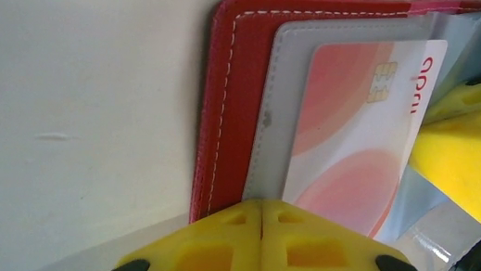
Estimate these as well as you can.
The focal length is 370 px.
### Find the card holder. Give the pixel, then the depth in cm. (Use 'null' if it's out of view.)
(x=228, y=102), 7 centimeters

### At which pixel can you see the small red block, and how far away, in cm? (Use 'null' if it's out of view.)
null

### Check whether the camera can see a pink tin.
no

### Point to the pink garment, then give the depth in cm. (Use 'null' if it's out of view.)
null

